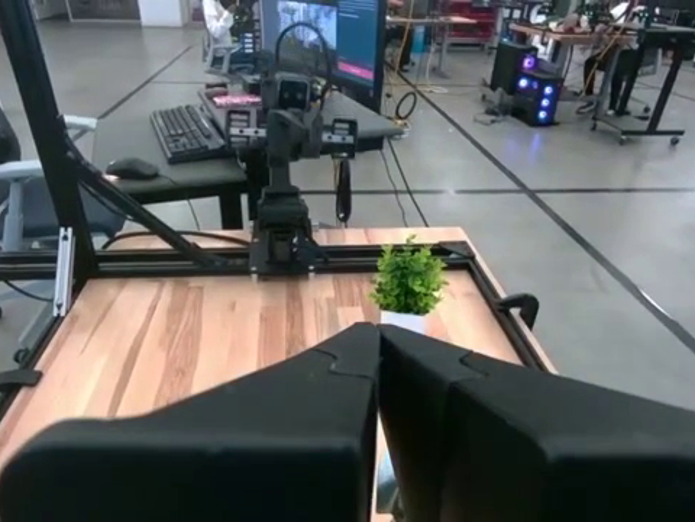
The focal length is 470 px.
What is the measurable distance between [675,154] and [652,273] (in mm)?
2352

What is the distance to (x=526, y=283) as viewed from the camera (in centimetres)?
248.8

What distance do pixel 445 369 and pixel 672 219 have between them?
383.5 centimetres

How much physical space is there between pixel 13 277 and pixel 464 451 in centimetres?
98.6

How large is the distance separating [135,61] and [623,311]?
15.059 ft

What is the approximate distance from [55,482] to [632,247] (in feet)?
10.88

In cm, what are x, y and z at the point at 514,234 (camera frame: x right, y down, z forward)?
(102.5, -16.4, 292.7)

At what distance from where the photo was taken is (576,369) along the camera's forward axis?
1971 millimetres

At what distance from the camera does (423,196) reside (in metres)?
3.32

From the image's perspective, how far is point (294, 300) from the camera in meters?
0.83

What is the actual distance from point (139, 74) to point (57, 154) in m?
4.00

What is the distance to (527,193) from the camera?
344.9cm

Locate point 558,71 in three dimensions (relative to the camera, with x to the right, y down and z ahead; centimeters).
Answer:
(207.6, -186.4, 470.3)

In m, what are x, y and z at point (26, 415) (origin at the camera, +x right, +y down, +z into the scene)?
(-0.414, 0.199, 0.588)

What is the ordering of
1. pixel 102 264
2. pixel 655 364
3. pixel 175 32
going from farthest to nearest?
pixel 175 32 > pixel 655 364 > pixel 102 264

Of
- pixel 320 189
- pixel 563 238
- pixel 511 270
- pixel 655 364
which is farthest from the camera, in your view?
pixel 320 189

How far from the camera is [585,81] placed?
5015 mm

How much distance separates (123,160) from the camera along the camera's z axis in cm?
106.1

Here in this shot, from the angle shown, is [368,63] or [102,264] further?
[368,63]

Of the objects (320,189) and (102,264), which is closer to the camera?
(102,264)

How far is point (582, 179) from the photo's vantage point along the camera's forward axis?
12.254 ft

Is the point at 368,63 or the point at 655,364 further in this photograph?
the point at 655,364

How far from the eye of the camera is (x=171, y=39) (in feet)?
16.70
